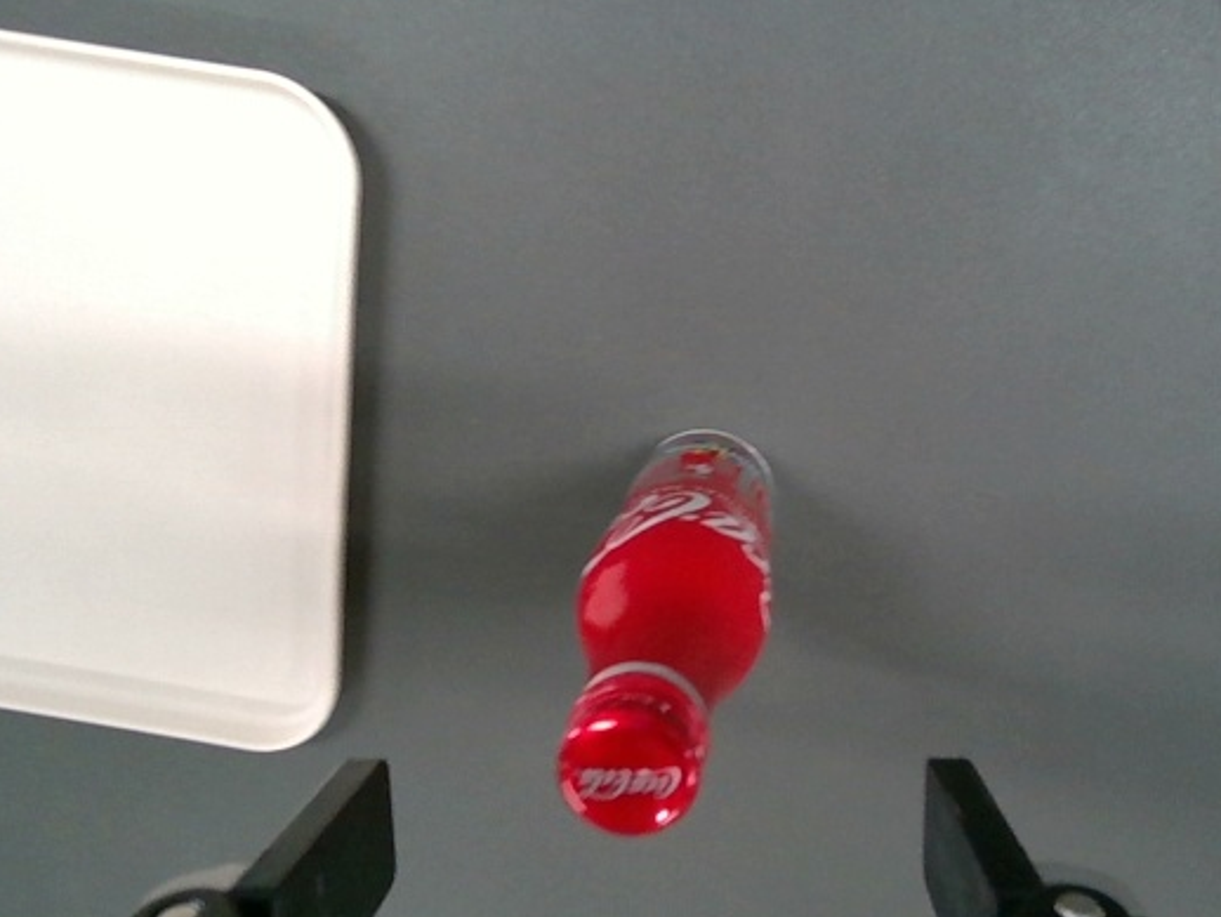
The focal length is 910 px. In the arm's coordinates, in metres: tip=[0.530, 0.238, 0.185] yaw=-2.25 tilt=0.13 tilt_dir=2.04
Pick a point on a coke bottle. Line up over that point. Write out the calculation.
Coke bottle: pixel (677, 592)
Where the gripper would land: (661, 721)
Offset right in the image ≈ -0.001 m
Offset up in the image ≈ 0.009 m
Image right, in the arm's axes = (cos(yaw), sin(yaw)) = (cos(-2.25), sin(-2.25)) = (-0.628, -0.778)
Image up, in the arm's axes = (-sin(yaw), cos(yaw)) = (0.778, -0.628)
Move = offset right × image right + offset up × image up = -0.001 × (-0.628, -0.778) + 0.009 × (0.778, -0.628) = (0.008, -0.005) m
New position = tip + move = (0.530, 0.238) + (0.008, -0.005) = (0.538, 0.233) m
Length of the move = √(0.008² + (-0.005)²) = 0.009 m
Lined up before moving (within 0.02 m)? 0.009 < 0.02, so yes
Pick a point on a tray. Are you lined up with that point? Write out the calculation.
Tray: pixel (147, 210)
Where the gripper would land: (661, 721)
Offset right in the image ≈ -0.206 m
Offset up in the image ≈ 0.105 m
Image right, in the arm's axes = (cos(yaw), sin(yaw)) = (cos(-2.25), sin(-2.25)) = (-0.628, -0.778)
Image up, in the arm's axes = (-sin(yaw), cos(yaw)) = (0.778, -0.628)
Move = offset right × image right + offset up × image up = -0.206 × (-0.628, -0.778) + 0.105 × (0.778, -0.628) = (0.211, 0.094) m
New position = tip + move = (0.530, 0.238) + (0.211, 0.094) = (0.741, 0.332) m
Length of the move = √(0.211² + 0.094²) = 0.231 m
Lined up (within 0.02 m)? 0.231 ≥ 0.02, so no
